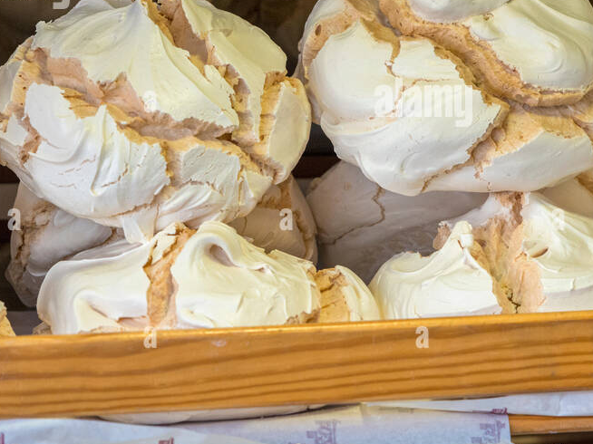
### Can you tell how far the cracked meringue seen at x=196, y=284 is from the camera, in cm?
61

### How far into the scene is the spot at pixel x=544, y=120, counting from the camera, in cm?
64

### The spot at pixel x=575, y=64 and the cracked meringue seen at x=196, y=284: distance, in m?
0.17

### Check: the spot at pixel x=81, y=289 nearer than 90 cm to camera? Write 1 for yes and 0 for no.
1

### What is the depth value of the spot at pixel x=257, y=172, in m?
0.64

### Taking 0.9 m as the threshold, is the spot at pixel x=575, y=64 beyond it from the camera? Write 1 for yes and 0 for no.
0

